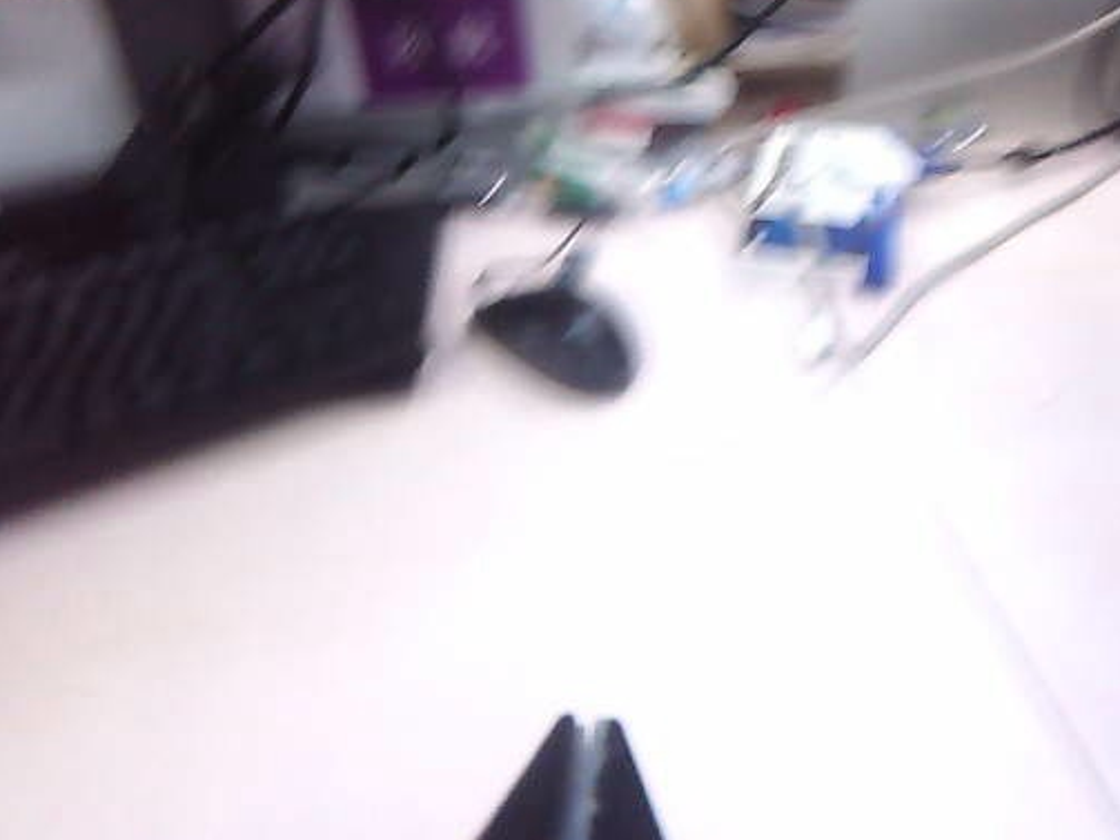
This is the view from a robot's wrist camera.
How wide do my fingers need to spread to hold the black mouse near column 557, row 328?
I'd put it at 53mm.
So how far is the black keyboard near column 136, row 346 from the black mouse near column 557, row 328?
About 208mm apart.
